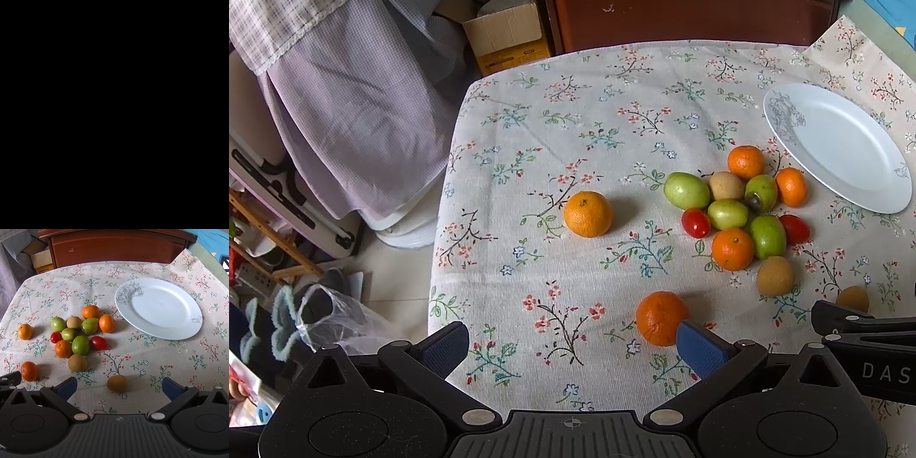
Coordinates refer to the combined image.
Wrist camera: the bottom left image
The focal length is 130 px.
Input: Could you tell me the width of the brown fruit near <118, 383>? In mm, please.
Output: 30
Input: Quick one: depth of the brown fruit near <118, 383>? In mm, please.
Output: 169
Input: How much distance separates the camera from the white plate near <158, 308>? In mm, please.
Output: 272
